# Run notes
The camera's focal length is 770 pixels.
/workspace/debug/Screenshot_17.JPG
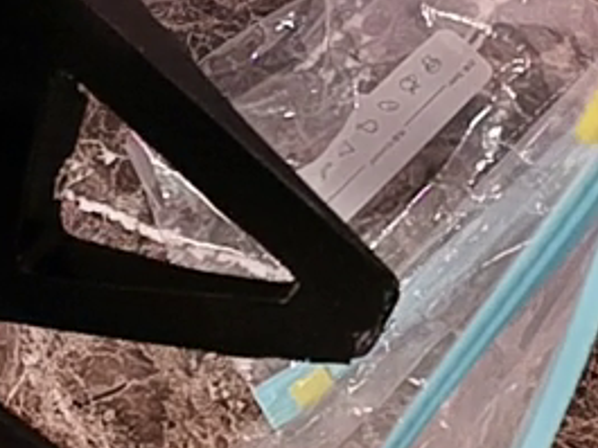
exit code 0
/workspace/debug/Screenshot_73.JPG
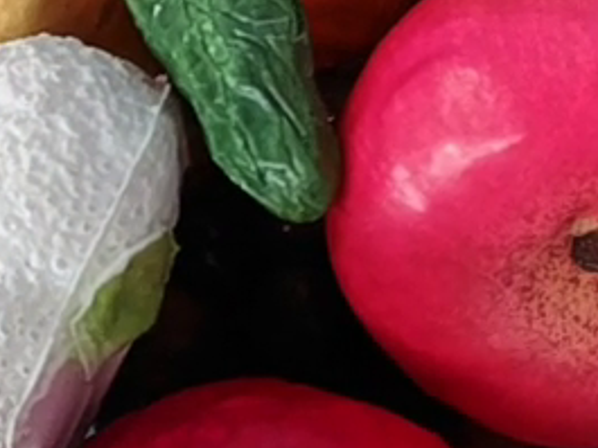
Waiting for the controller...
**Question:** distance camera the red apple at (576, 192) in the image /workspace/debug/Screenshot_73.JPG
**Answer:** 9.0 cm

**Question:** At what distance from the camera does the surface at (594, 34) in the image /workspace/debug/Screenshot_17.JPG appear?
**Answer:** 28.7 cm

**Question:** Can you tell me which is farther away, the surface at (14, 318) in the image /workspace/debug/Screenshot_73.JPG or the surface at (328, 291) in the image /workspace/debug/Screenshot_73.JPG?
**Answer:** The surface at (328, 291) in the image /workspace/debug/Screenshot_73.JPG

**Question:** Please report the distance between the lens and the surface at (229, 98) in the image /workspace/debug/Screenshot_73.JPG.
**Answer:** 9.9 cm

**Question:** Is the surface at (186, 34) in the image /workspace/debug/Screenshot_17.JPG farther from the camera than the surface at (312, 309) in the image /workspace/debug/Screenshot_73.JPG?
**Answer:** Yes

